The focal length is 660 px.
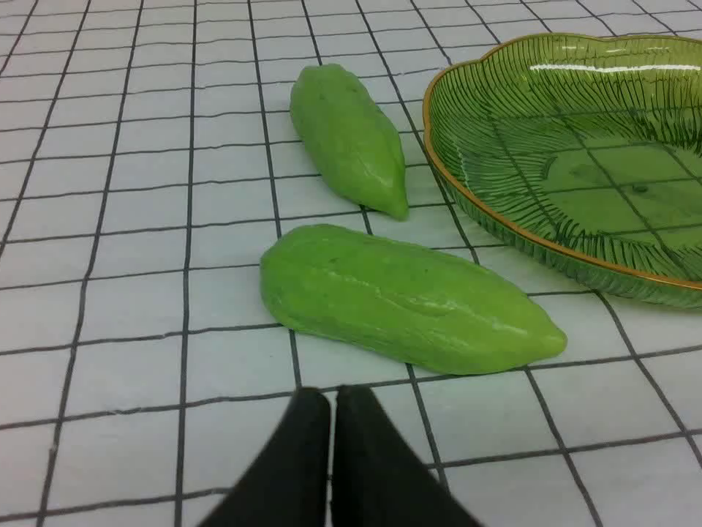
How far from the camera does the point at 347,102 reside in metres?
0.372

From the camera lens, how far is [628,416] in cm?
25.7

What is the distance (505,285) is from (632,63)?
26.0cm

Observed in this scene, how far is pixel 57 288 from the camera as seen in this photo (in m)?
0.296

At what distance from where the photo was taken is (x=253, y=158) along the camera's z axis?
38.4 centimetres

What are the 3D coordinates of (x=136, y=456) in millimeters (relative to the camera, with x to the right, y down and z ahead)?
(-77, 69, 234)

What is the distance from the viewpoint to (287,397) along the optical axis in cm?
25.6

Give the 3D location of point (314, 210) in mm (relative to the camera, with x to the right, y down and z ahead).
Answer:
(-20, -28, 349)

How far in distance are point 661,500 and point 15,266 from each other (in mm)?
285

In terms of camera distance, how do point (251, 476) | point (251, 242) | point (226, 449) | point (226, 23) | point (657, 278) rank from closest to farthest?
point (251, 476)
point (226, 449)
point (657, 278)
point (251, 242)
point (226, 23)

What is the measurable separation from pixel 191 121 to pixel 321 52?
133 millimetres

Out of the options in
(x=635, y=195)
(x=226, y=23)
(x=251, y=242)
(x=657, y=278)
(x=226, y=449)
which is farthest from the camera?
(x=226, y=23)

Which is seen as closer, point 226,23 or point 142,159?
point 142,159

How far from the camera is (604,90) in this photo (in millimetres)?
439

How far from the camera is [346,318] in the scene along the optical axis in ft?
0.862

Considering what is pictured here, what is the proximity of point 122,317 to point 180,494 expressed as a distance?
0.092 meters

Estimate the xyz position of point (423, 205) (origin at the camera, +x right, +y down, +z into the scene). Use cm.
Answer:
(3.8, -3.1, 35.6)

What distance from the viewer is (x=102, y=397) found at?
0.825 ft

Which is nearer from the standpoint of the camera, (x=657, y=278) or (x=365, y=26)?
(x=657, y=278)

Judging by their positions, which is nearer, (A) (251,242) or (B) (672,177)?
(A) (251,242)

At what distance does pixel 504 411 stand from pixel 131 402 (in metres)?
0.143

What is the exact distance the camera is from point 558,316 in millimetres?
296

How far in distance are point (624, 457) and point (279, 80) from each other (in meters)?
0.328
